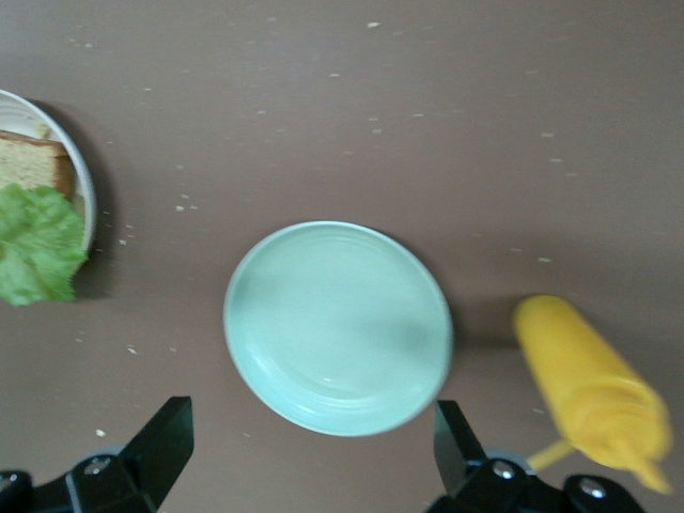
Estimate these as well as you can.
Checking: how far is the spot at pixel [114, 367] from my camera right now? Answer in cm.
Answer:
It's 45.1 cm away.
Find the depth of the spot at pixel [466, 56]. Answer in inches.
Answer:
12.0 in or so.
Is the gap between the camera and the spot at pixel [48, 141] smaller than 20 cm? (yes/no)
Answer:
no
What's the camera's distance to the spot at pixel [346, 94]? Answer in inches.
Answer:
Close to 13.0 in.
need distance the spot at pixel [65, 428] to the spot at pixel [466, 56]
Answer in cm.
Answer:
Estimated: 58.2 cm.
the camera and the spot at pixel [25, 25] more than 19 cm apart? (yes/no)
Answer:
yes
